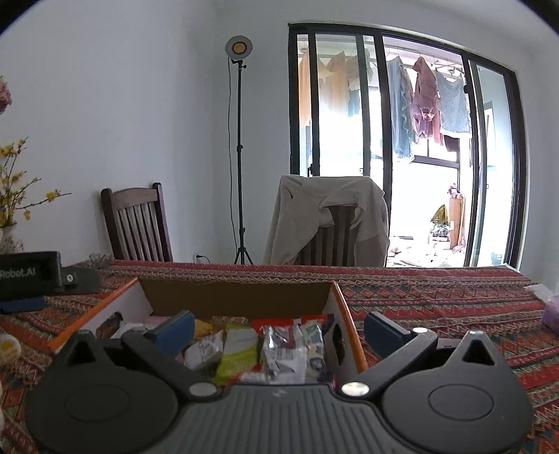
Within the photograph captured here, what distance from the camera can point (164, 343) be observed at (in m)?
0.092

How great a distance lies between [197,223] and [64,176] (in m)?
1.083

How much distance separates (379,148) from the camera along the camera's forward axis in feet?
6.032

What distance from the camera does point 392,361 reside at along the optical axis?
2.65 inches

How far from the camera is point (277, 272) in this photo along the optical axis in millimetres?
609

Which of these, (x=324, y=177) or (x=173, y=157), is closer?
(x=324, y=177)

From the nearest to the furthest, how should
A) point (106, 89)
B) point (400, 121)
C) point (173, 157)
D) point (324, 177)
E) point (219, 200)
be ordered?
point (106, 89) < point (324, 177) < point (173, 157) < point (219, 200) < point (400, 121)

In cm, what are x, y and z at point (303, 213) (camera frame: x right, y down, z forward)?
(10.1, -17.0, 114.9)

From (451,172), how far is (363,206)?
10.351 ft

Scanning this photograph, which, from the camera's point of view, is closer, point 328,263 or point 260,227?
point 328,263

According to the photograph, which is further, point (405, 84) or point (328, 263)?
point (405, 84)

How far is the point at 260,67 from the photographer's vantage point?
1.625 m

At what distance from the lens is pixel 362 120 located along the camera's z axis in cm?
178.5

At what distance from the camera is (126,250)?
2.851 ft

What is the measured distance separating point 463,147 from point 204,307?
3994 mm

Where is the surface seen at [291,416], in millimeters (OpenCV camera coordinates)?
(2, 35, 47)

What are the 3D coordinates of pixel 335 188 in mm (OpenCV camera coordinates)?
(241, -278, 1107)

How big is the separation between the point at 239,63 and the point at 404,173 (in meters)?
2.559

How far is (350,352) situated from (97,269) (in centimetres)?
71.5

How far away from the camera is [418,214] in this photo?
128.85 inches

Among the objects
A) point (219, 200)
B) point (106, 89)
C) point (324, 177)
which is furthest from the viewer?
point (219, 200)

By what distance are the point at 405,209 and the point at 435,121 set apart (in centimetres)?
128.8

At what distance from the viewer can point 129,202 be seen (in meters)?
0.896
